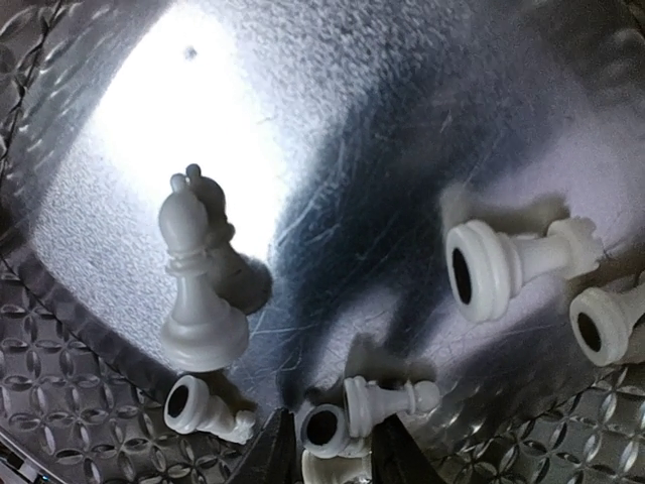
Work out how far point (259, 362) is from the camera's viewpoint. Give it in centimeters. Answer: 8.6 centimeters from the camera.
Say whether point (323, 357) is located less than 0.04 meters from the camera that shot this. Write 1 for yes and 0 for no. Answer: 0
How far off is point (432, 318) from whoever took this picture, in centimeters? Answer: Around 7.3 centimeters.
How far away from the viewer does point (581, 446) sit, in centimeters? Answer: Point (581, 446) sits about 6.7 centimeters away.
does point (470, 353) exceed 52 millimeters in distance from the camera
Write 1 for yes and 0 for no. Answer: 1
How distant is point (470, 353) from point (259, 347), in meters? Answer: Best guess: 0.053 meters.
